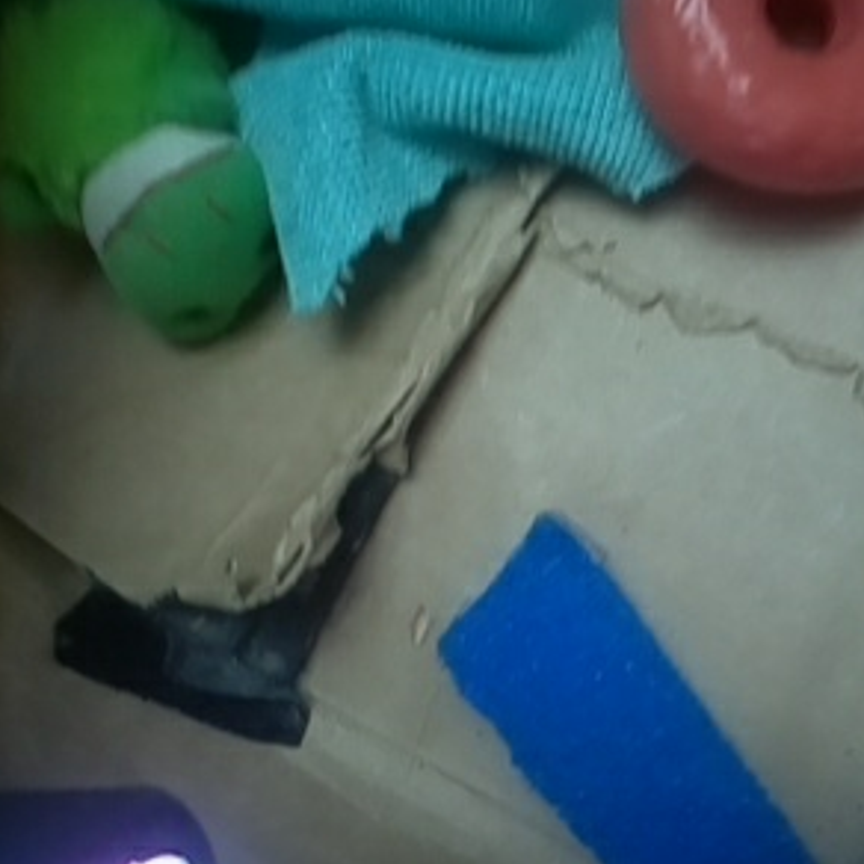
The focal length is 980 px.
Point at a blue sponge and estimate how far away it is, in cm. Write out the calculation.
Location: (557, 661)
Edge pixels: (560, 813), (702, 706)
Size in pixels = sqrt((702 - 560)**2 + (813 - 706)**2) = 178 px
Actual size ~ 2.8 cm
Depth = focal length * actual size / size in pixels = 980 * 2.8 / 178 = 15.4 cm
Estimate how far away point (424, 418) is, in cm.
18.5
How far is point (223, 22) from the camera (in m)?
0.180
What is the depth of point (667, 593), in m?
0.173
